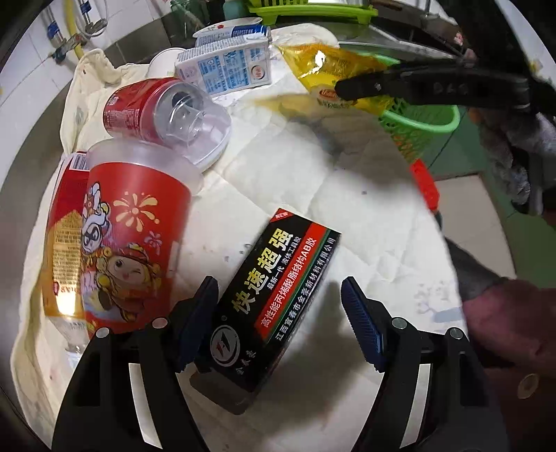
<question>How far would I have to move to get from the white cloth near 348,209 to the surface at 324,318 in a straight line?
Options: 3.8 cm | 7.9 cm</question>
<answer>7.9 cm</answer>
<question>Is the black glue box near 275,296 nearer to the camera than the white cloth near 348,209, or the other way round?
Options: the black glue box | the white cloth</question>
<answer>the black glue box</answer>
<question>Which is further off, the surface at 395,272 or the surface at 316,86?
Options: the surface at 316,86 | the surface at 395,272</question>
<answer>the surface at 316,86</answer>
